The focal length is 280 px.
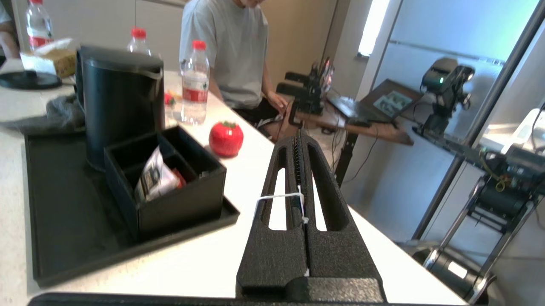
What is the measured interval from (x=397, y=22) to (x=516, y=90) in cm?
68.5

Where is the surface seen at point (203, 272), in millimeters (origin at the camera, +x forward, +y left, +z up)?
(326, 82, -139)

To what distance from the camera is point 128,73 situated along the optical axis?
407 mm

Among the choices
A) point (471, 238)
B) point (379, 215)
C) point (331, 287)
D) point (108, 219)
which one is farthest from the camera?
point (379, 215)

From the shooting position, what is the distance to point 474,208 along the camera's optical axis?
1.016m

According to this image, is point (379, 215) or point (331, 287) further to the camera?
point (379, 215)

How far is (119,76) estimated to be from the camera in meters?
0.405

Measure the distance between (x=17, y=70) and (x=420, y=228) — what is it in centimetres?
181.7

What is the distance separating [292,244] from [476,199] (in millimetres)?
1203

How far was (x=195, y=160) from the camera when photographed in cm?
43.1

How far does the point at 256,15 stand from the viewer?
1.373 metres

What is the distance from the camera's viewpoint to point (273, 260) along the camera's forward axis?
0.231ft

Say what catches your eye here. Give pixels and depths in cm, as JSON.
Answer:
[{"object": "tall black kettle", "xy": [121, 102], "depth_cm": 42.2}]

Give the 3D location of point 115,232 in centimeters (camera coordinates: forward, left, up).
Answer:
(35.1, 20.1, -9.8)

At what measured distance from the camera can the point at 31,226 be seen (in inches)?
12.62

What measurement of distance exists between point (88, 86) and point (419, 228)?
1588mm

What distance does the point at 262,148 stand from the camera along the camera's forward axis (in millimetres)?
661

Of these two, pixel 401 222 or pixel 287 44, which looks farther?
pixel 287 44
